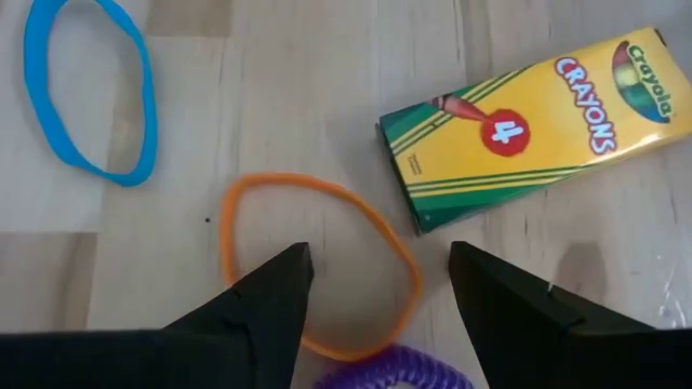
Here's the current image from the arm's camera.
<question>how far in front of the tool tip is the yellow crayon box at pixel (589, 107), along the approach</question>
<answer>about 14 mm</answer>
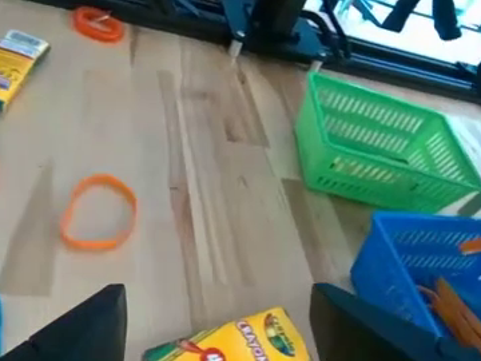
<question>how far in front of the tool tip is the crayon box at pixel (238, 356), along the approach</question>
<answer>about 109 mm</answer>
